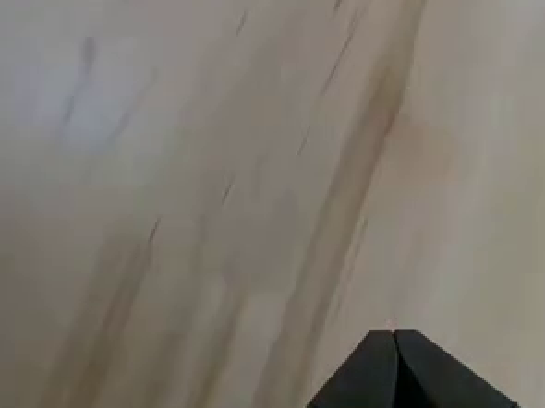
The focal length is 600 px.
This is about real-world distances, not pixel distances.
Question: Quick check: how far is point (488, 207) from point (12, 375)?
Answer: Approx. 12.3 centimeters.

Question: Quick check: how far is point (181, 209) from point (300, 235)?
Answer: Approx. 2.7 centimeters.

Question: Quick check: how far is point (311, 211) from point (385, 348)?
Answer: Approx. 4.9 centimeters.

